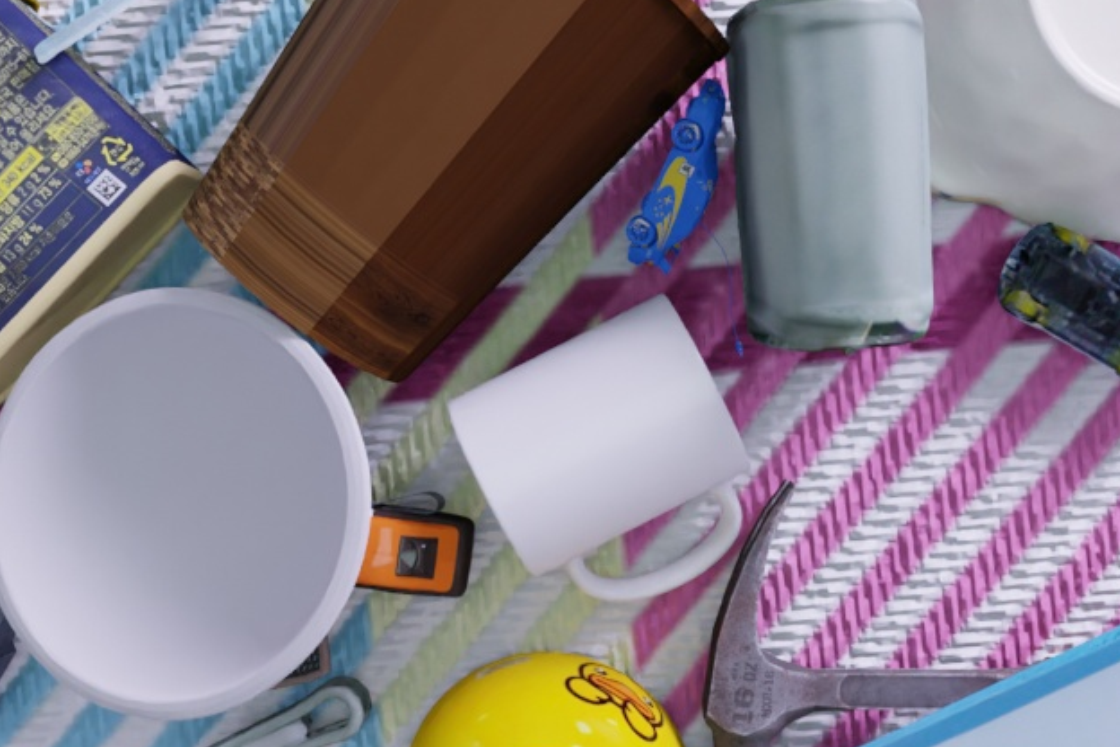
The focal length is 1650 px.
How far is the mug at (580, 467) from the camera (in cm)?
62.5
